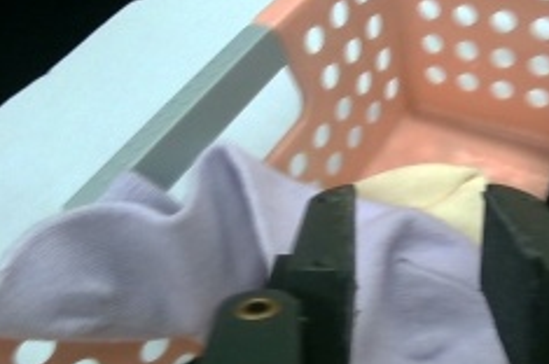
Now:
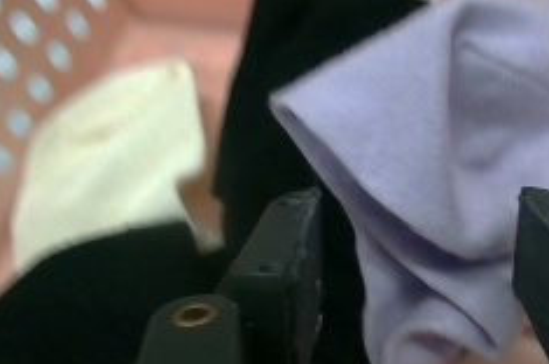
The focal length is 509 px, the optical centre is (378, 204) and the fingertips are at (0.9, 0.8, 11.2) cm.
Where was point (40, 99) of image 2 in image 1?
[332, 172]
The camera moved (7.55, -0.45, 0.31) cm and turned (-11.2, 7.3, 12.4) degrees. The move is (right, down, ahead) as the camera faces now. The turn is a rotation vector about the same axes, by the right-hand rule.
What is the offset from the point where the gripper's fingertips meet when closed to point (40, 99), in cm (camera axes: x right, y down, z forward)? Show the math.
Same point in image 1: (332, 172)
Lens distortion: small
Corrected for the turn = (332, 172) rotated by (11.2, -7.3, -12.4) degrees = (246, 87)
Shift in x = 246 - 40 = 206 px
Pixels from centre = 246 - 378 = -132 px
Depth = (focal length * move right - pixels from centre * move ahead) / shift = (509 * 7.55 - (-132) * 0.31) / 206 = (3842.95 - (-40.92)) / 206 = 3883.87 / 206 = 18.9 cm
Right of the camera = (x - centre x) * depth / focal length = (40 - 378) * 18.9 / 509 = -12.6 cm
Down from the camera = (y - centre y) * depth / focal length = (99 - 204) * 18.9 / 509 = -3.9 cm
Offset = (right, down, depth) - fingertips = (-12.6, -3.9, 18.9) - (0.9, 0.8, 11.2) = (-13.5, -4.7, 7.7) cm
Between the fingers? no
